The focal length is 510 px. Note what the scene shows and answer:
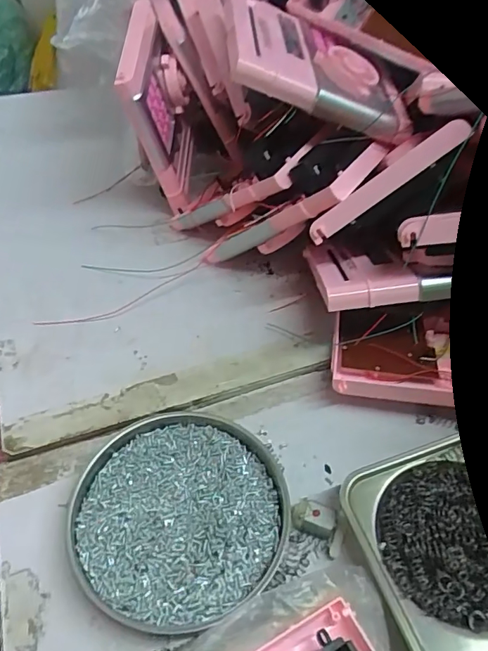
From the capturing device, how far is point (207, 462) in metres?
0.351

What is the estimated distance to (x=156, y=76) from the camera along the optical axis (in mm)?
481

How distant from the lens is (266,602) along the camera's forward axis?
0.276 metres

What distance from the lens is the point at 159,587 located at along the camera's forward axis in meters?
0.301

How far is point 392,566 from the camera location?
11.62 inches

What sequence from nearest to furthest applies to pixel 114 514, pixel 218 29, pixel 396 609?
pixel 396 609, pixel 114 514, pixel 218 29

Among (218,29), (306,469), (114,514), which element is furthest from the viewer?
(218,29)

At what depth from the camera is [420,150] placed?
1.155 feet

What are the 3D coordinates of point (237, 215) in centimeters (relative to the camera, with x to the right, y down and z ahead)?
(-0.6, -10.4, 47.5)

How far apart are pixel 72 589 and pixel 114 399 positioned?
0.132m

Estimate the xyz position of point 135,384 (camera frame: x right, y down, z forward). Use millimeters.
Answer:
(-86, 47, 400)

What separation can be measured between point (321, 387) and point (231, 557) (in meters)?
0.153

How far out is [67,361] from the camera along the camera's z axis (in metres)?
0.416

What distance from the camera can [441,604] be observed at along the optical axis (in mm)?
279

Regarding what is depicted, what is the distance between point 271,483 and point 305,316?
6.45 inches

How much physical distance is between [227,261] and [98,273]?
126 millimetres

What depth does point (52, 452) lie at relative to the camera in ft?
1.197

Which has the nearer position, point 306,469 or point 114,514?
point 114,514

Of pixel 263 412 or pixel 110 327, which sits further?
pixel 110 327

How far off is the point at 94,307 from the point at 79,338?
0.034 m

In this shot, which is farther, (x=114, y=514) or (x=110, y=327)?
(x=110, y=327)

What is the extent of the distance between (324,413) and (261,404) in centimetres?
5.0

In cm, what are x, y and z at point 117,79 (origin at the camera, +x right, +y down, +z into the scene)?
(-10.7, -20.8, 42.7)
